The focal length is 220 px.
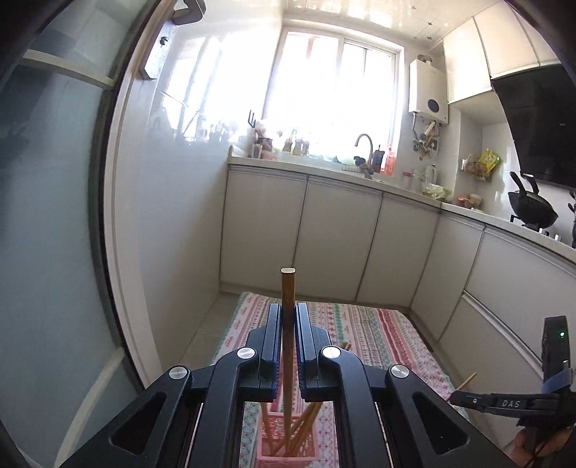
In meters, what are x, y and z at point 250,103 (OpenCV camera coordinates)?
(-0.238, -0.920, 1.131)

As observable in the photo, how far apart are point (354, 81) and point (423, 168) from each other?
0.939m

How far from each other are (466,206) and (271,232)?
138.6 cm

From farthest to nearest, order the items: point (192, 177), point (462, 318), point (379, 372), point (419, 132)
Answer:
point (419, 132)
point (462, 318)
point (192, 177)
point (379, 372)

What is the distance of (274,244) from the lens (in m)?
1.175

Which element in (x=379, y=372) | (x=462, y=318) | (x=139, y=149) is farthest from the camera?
(x=462, y=318)

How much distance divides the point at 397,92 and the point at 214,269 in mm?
2012

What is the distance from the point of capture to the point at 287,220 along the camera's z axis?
1131 millimetres

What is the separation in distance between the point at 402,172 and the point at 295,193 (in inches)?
40.58

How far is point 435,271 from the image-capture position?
42.56 inches

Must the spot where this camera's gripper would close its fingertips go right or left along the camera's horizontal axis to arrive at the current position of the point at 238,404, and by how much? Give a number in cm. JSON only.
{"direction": "left", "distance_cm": 1.7}

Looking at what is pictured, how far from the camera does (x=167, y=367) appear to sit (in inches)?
24.68

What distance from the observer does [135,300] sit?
0.281 meters

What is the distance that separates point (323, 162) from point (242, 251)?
0.922 metres

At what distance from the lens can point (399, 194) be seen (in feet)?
3.481

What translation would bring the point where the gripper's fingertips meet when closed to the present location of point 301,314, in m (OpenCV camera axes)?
(0.006, -0.004, -0.022)

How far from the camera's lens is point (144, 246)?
47.1 cm

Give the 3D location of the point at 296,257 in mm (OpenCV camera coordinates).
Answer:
(40, 22, 1193)

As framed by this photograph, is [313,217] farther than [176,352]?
Yes

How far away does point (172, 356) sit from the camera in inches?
26.46

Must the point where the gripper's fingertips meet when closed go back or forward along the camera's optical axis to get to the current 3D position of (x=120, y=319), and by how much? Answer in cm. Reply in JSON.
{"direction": "forward", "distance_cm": 10.6}

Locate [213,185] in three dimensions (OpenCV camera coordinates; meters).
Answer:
(-0.332, -0.292, 0.898)

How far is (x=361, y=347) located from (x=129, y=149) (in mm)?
666

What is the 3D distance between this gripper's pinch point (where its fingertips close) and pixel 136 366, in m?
0.328

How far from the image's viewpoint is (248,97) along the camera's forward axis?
1048 millimetres

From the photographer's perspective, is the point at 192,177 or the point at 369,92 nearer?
the point at 192,177
